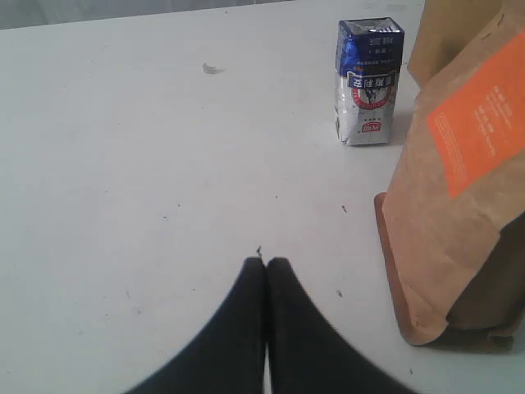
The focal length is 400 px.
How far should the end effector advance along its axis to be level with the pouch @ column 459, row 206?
0.062 meters from the fingertips.
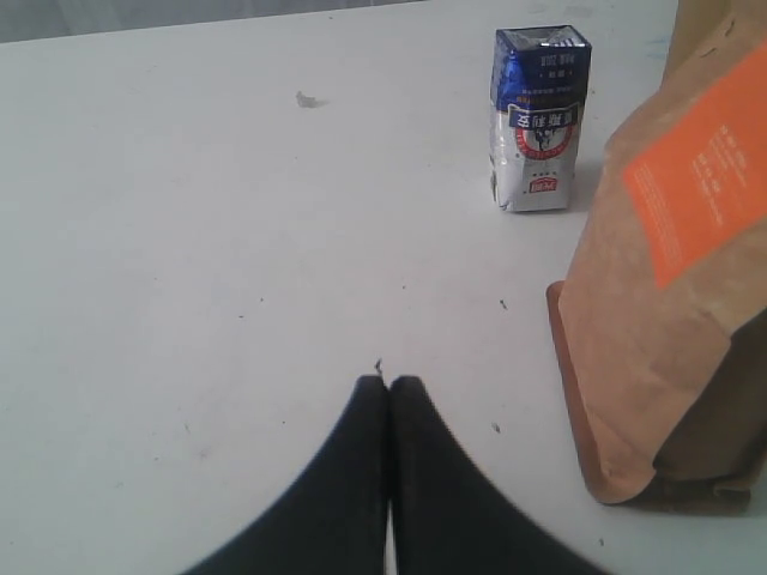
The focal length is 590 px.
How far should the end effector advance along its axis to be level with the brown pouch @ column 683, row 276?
0.061 meters from the fingertips.
